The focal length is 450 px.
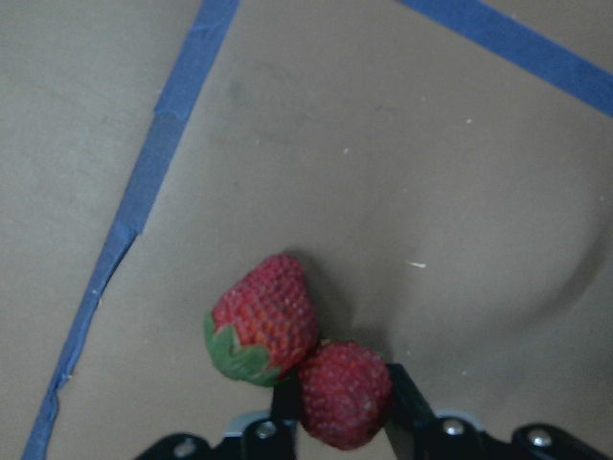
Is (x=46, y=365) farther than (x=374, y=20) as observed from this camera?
Yes

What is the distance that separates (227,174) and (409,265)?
6.5 centimetres

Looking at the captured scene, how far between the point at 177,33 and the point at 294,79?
37 millimetres

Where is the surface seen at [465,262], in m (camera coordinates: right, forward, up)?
(0.051, 0.142, -0.010)

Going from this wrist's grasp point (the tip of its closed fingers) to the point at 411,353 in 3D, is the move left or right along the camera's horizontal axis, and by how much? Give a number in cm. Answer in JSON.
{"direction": "right", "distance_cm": 2.3}

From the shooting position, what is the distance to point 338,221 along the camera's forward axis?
0.142 meters

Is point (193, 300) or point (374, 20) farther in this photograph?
point (193, 300)

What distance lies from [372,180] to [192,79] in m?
0.062

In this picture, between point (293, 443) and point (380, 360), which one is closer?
point (293, 443)

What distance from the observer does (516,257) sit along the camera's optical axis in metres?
0.141

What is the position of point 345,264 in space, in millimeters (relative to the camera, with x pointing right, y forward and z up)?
(12, 145, -11)

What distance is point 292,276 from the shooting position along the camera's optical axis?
0.136 metres

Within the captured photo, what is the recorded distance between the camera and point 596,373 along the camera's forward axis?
0.149m

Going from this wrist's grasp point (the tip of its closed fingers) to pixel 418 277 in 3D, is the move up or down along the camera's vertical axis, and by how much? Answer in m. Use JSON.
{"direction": "up", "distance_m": 0.043}

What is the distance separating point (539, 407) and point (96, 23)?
19.0cm

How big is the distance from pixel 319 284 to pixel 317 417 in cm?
4.1

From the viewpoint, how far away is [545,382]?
15.1 centimetres

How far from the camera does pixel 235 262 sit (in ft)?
0.480

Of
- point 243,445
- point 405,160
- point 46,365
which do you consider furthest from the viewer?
point 46,365

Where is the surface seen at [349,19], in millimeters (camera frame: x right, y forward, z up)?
(12, 127, 61)

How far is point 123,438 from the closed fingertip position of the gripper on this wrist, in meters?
0.083

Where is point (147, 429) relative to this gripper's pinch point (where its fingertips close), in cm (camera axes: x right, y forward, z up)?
(-7.1, 0.3, -1.5)

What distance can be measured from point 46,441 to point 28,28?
0.145 metres

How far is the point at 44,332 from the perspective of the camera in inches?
6.15

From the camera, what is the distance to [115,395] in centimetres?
16.1

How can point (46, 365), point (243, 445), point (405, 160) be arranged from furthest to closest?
point (46, 365)
point (405, 160)
point (243, 445)

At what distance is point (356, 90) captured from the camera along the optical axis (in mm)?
132
